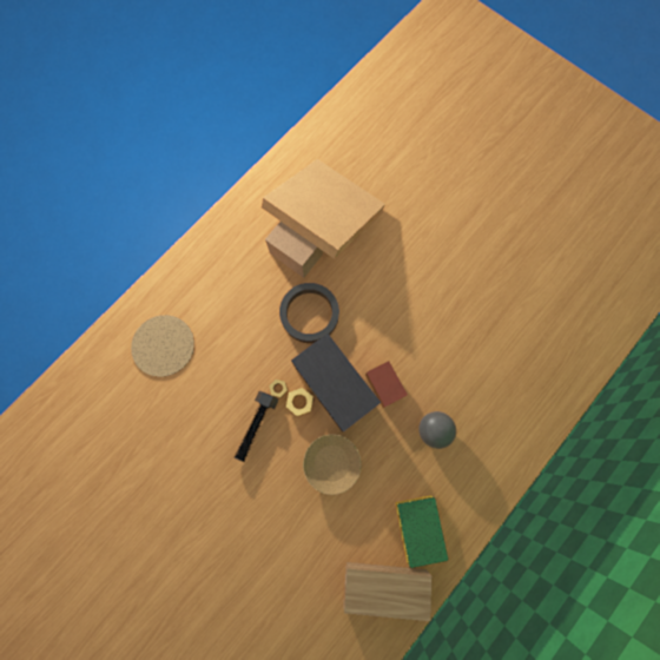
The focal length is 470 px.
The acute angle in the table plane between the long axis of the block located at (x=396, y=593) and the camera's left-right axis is 5°.
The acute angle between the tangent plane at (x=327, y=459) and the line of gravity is 90°.
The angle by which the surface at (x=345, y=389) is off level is 0°.
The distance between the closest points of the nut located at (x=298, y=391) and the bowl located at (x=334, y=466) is 4 centimetres.
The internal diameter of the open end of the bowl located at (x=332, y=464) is 9 centimetres.
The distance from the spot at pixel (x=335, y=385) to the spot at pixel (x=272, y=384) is 12 centimetres.
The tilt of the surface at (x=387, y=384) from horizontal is 0°.
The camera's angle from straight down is 13°.
